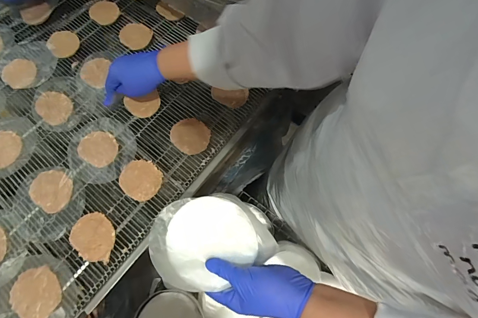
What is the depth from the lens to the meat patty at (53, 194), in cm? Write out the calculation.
Edges: (28, 191), (72, 191)
True span parallel to the image plane ≈ 7.6 cm
Span in pixels = 72 − 28 = 44 px
Focal length ≈ 290 px
Depth = focal length × true span ÷ span in pixels = 290 × 7.6 ÷ 44 = 50.1 cm
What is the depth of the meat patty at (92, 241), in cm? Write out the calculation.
Edges: (93, 212), (92, 262)
True span parallel to the image plane ≈ 7.9 cm
Span in pixels = √((93 − 92)² + (262 − 212)²) = 50 px
Depth = focal length × true span ÷ span in pixels = 290 × 7.9 ÷ 50 = 45.8 cm
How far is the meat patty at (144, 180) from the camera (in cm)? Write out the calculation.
Edges: (118, 180), (162, 180)
True span parallel to the image plane ≈ 7.7 cm
Span in pixels = 162 − 118 = 44 px
Depth = focal length × true span ÷ span in pixels = 290 × 7.7 ÷ 44 = 50.8 cm
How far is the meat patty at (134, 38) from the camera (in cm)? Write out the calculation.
Edges: (118, 35), (153, 35)
True span parallel to the image plane ≈ 7.5 cm
Span in pixels = 153 − 118 = 35 px
Depth = focal length × true span ÷ span in pixels = 290 × 7.5 ÷ 35 = 62.1 cm
